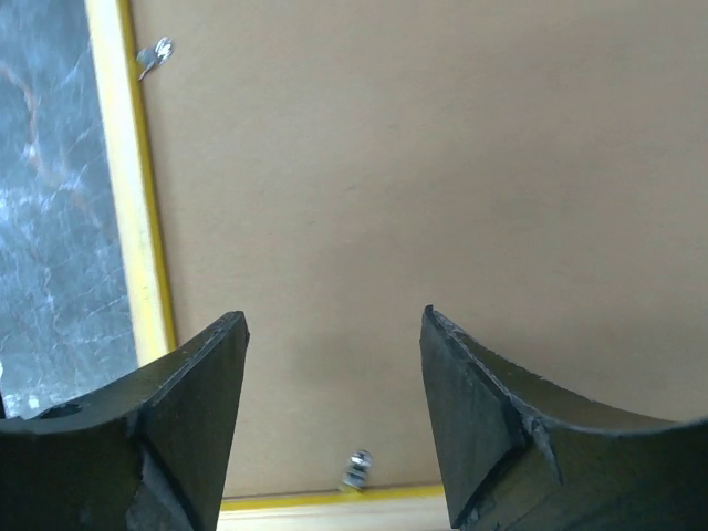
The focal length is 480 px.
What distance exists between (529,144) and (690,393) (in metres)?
0.120

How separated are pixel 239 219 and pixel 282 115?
0.160 ft

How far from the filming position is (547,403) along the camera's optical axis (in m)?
0.079

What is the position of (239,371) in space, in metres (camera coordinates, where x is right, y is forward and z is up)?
(-0.033, 0.137, -0.031)

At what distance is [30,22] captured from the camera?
224 millimetres

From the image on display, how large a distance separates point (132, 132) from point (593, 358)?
0.218 meters

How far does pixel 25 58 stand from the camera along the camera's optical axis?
0.225 m

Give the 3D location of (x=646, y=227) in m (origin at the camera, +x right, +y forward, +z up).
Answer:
(0.117, 0.195, 0.015)

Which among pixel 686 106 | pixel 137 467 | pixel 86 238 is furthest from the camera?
pixel 86 238

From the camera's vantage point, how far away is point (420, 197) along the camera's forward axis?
0.202 meters

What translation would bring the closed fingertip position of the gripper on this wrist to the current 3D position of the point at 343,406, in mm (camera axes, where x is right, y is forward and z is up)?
(2, 61, -45)

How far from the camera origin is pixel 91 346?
22.8 centimetres

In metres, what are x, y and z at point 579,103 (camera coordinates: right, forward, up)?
(0.090, 0.195, 0.065)

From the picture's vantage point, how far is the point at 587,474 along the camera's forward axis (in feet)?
0.172

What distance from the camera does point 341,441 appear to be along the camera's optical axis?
0.692 feet

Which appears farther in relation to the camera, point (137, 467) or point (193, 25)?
point (193, 25)

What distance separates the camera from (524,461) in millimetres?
68

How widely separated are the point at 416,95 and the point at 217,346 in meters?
0.139

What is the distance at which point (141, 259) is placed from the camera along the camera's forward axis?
0.681 feet

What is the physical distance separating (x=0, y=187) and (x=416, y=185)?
0.667ft

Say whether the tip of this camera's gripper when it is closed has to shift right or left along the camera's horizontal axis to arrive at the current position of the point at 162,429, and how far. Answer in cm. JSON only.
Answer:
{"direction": "left", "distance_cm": 2.4}

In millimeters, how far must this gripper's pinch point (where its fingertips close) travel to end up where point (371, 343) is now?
62

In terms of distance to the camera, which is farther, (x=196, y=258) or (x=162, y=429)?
(x=196, y=258)

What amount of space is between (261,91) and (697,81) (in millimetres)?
175

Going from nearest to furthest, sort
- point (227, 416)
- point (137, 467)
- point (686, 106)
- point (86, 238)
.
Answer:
point (137, 467), point (227, 416), point (686, 106), point (86, 238)

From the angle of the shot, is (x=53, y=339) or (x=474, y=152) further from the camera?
(x=53, y=339)

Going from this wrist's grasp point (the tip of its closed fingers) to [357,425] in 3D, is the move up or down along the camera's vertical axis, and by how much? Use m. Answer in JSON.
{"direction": "down", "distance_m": 0.053}
